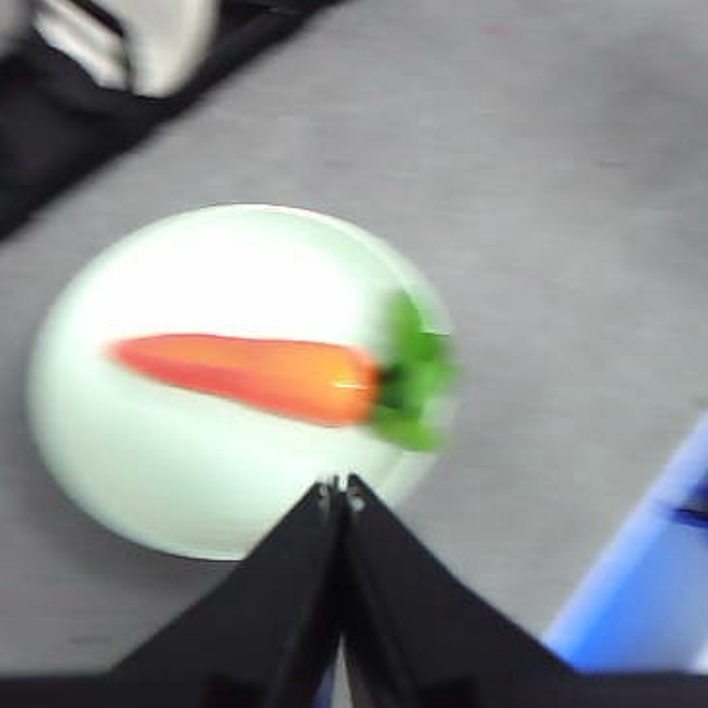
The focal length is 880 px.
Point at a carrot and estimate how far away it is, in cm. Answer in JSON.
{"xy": [314, 382], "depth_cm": 44.4}
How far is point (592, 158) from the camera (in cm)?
54.7
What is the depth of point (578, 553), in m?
0.416
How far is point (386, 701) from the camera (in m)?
0.088
